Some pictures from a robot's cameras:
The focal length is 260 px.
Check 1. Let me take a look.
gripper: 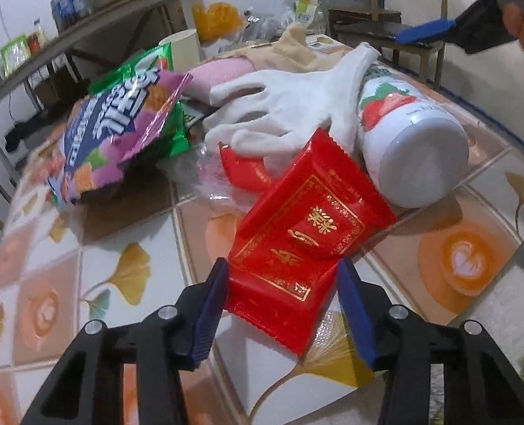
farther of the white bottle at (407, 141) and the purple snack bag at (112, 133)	the purple snack bag
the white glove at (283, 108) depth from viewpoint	0.208m
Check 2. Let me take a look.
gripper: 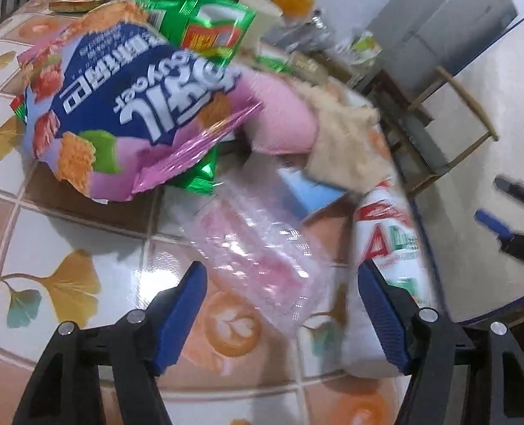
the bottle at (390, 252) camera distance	0.174m
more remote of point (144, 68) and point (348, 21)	point (348, 21)
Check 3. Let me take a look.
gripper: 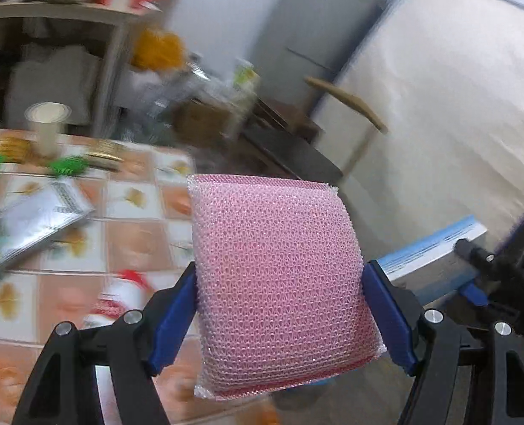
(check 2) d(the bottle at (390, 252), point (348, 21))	2.294m
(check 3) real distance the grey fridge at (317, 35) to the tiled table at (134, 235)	1.739m
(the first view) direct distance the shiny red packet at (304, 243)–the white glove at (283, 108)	0.128m
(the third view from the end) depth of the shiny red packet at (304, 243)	0.132m
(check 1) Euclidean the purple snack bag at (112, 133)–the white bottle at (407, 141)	0.189m
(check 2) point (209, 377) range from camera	0.128m
